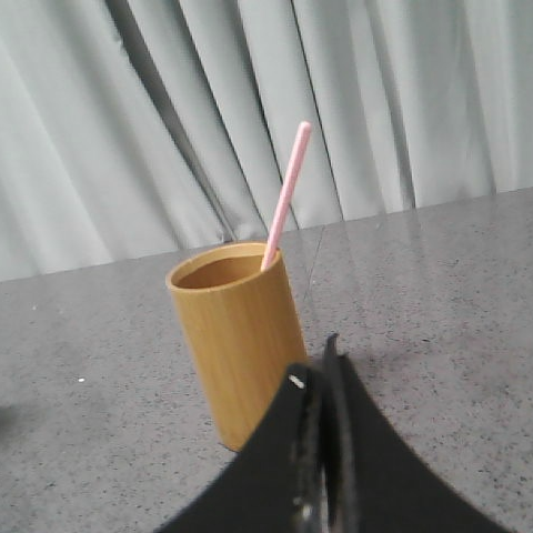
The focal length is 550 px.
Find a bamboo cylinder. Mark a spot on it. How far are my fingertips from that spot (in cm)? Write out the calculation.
Where the fingertips would meet: pixel (323, 403), depth ≈ 11.7 cm
Bamboo cylinder: pixel (235, 308), depth ≈ 34.9 cm
Forward = object depth - fingertip depth = 34.9 - 11.7 = 23.2 cm
Right of the fingertips ≈ -5.0 cm
Down from the fingertips ≈ 0.3 cm
Distance = √(forward² + right² + down²) = √(23.2² + (-5.0)² + 0.3²) = 23.7 cm
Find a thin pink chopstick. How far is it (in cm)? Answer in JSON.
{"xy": [304, 128], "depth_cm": 35.8}
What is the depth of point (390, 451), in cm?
7.8
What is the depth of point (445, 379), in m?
0.42
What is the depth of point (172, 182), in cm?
82.7
